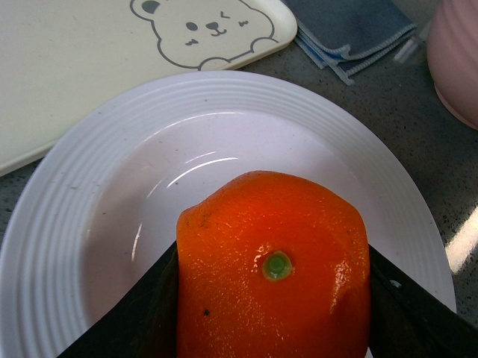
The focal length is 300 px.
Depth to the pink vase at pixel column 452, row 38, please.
~224 mm
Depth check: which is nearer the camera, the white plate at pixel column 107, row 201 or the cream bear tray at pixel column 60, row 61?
The white plate
